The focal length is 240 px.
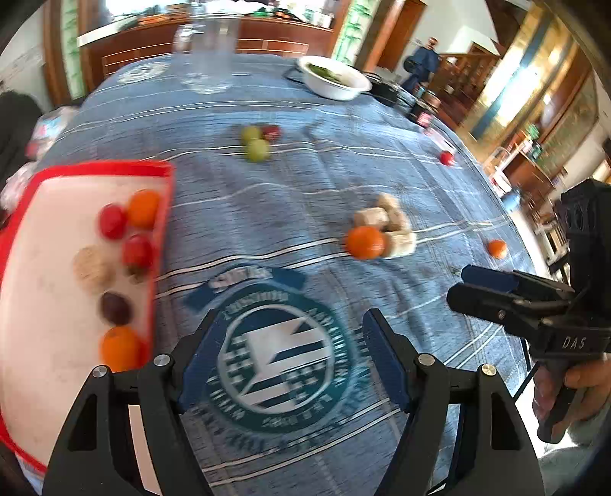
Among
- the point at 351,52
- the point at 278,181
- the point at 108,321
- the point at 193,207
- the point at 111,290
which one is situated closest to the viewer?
the point at 108,321

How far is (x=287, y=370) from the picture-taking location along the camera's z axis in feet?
0.516

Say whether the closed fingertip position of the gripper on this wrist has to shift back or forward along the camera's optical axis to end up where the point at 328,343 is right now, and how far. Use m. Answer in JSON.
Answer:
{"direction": "forward", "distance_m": 0.042}

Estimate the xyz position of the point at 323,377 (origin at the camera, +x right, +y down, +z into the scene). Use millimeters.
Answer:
(22, 96, 160)

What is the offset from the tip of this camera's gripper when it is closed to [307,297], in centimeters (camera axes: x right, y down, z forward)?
(1.2, 0.3, 5.8)

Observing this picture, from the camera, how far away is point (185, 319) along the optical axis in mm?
158

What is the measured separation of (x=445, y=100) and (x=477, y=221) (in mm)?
3473

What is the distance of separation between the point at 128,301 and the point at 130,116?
0.986 ft

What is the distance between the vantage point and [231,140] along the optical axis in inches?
10.42

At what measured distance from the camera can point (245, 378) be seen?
14.8cm

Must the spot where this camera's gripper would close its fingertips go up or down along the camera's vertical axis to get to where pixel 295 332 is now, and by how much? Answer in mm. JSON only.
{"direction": "down", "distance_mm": 28}

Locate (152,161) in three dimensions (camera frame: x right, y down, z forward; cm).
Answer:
(-13.6, -8.5, 18.6)

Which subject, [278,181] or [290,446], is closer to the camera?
[290,446]

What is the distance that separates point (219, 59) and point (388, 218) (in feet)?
1.174

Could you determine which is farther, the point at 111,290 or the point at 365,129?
the point at 365,129

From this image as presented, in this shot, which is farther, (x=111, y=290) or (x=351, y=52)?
(x=351, y=52)

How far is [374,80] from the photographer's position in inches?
17.69

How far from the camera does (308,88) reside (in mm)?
398

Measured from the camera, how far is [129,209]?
6.26 inches

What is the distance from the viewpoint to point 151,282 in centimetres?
13.8

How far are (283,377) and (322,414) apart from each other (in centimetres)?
4.3

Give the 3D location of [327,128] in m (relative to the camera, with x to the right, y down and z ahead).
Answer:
(0.051, -0.182, 0.315)

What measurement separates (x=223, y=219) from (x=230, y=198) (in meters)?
0.026

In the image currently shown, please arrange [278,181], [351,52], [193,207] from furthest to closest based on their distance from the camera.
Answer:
1. [351,52]
2. [278,181]
3. [193,207]

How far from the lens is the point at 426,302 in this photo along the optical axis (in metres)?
0.213

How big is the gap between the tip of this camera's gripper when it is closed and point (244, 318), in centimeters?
5.6

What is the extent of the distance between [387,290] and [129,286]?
0.739 feet
